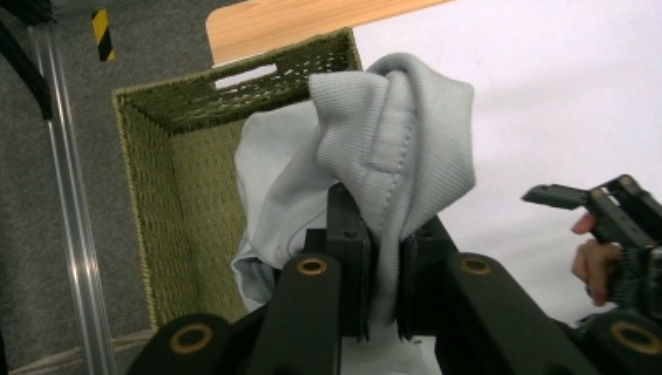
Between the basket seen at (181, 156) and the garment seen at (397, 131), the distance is 45.0 centimeters.
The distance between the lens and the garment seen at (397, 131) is 8.4 centimeters.
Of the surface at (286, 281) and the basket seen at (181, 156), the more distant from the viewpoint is the basket seen at (181, 156).
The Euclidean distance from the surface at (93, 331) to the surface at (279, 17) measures 114.1 centimeters.
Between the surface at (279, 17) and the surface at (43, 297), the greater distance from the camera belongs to the surface at (43, 297).
